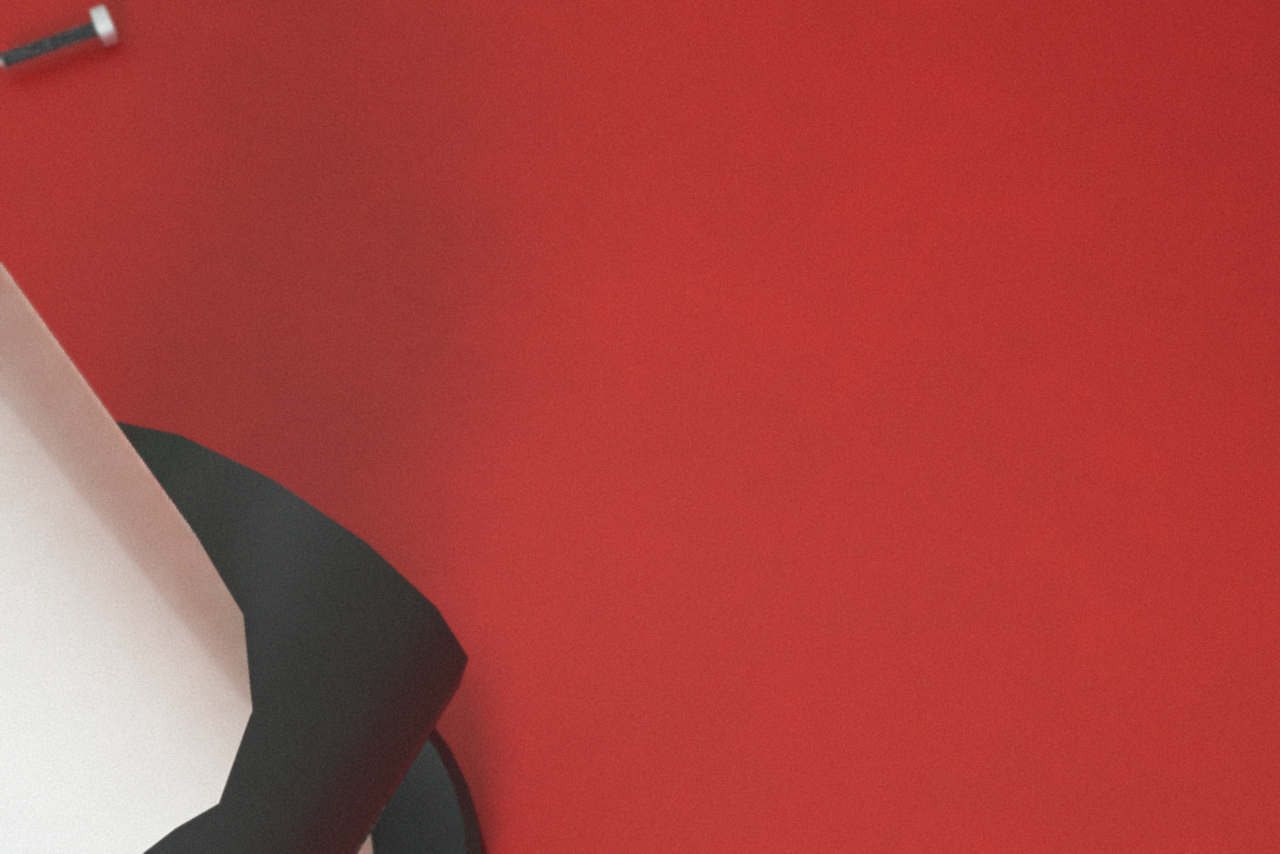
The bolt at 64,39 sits 63.1cm from the camera.
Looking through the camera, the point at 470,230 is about 59.4cm away.
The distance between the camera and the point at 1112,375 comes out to 56.1cm.
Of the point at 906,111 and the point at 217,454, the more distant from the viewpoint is the point at 906,111.
